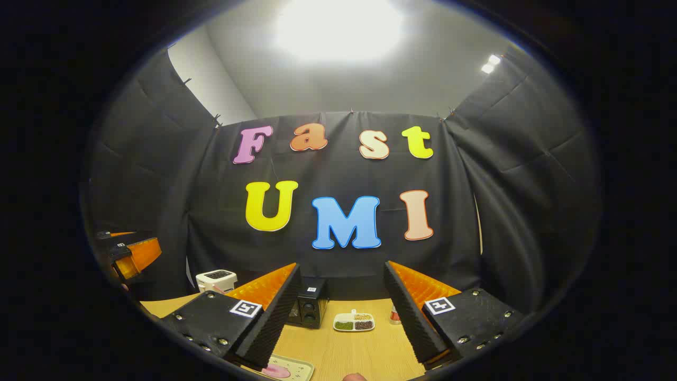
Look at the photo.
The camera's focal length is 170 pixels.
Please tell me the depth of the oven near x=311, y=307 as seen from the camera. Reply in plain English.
I'd estimate 0.433 m.

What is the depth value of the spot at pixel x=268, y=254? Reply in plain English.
I'd say 0.743 m.

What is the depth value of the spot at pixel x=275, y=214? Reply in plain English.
Looks like 0.798 m.

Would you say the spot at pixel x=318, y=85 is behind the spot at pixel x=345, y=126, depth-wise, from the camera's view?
yes

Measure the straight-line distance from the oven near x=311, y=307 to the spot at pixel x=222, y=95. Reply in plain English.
They're about 2.518 m apart.

